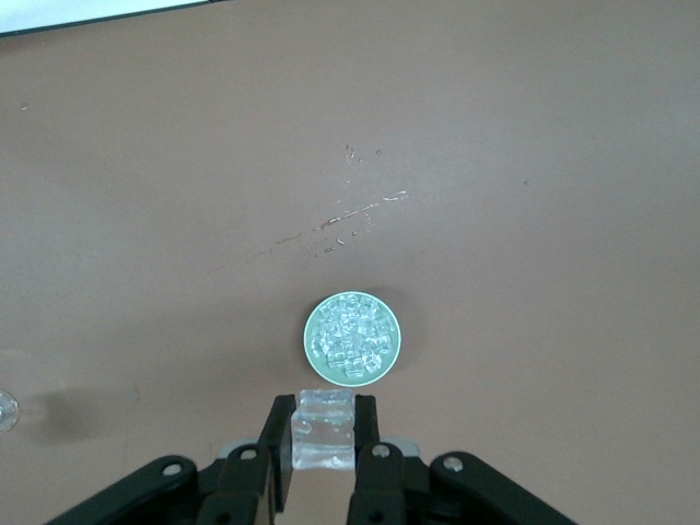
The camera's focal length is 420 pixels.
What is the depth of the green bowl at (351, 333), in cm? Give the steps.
Physical size: about 13.5 cm
Edge pixels: (304, 339), (400, 339)
Apparent size = 400 - 304 = 96 px
Distance = focal length * physical size / apparent size = 420 * 13.5 / 96 = 59.1 cm
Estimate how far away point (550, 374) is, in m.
0.649
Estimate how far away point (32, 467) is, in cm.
64.9
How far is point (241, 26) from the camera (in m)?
0.601
